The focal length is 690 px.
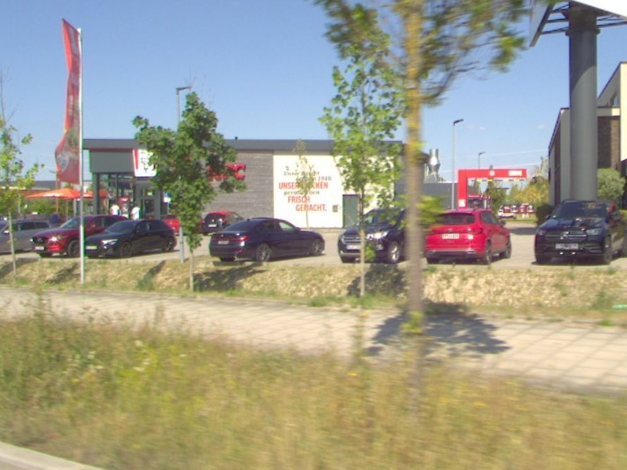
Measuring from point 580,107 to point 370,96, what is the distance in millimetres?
17680

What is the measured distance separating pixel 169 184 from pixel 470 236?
8.06 metres

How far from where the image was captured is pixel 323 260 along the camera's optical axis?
23589 mm

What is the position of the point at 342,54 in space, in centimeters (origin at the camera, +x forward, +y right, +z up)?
(469, 21, 119)

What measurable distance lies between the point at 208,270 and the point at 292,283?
377 cm

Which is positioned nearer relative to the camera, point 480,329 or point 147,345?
point 147,345

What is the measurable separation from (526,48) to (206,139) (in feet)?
45.9

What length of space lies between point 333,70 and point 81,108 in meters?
8.22

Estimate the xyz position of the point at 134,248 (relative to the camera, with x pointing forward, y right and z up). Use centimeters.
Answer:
(2858, -700, -51)

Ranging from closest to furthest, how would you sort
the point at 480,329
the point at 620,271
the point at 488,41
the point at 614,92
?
the point at 488,41, the point at 480,329, the point at 620,271, the point at 614,92

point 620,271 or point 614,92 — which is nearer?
point 620,271

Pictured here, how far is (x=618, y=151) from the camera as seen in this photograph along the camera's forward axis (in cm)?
3914

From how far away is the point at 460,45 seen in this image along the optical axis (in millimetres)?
4266

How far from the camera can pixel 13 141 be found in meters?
22.3

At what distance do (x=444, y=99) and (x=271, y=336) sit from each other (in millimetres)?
4573

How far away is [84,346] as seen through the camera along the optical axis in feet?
21.6

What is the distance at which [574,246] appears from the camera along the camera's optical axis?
17118 millimetres

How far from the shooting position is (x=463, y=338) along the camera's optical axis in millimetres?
7675

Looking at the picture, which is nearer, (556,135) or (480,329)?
(480,329)

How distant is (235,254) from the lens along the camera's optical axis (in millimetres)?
22818

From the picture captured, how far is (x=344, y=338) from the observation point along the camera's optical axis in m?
8.02

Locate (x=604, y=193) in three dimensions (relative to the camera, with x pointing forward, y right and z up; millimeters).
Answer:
(32304, 14360, 1937)

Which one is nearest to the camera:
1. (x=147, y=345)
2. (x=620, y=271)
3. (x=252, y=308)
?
(x=147, y=345)
